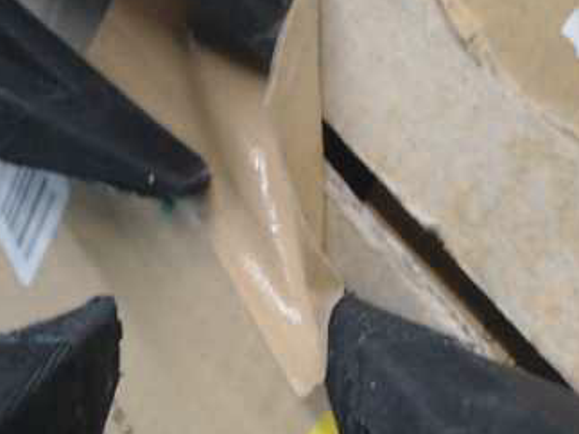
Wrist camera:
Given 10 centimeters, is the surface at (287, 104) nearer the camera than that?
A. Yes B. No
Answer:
B. No
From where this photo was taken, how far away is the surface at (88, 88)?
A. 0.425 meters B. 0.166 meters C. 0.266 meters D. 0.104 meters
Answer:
B. 0.166 meters
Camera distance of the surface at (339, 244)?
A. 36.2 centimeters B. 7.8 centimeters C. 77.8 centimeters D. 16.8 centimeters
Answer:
D. 16.8 centimeters
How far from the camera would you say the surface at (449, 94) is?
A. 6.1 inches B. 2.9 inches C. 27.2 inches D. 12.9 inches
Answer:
A. 6.1 inches
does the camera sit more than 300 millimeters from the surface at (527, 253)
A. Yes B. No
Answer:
B. No
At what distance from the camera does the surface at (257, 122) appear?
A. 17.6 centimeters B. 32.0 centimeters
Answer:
A. 17.6 centimeters
